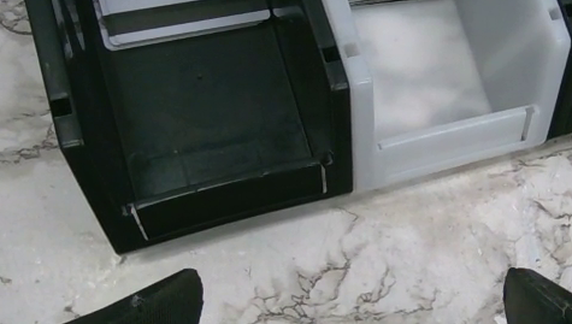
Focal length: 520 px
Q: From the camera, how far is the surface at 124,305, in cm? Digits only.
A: 11.6
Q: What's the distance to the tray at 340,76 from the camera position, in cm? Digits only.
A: 23.8
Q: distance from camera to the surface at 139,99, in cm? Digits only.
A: 31.0
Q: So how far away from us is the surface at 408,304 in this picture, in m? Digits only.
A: 0.291
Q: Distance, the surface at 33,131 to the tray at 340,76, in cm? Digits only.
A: 17.0
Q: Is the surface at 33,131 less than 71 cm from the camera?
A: yes
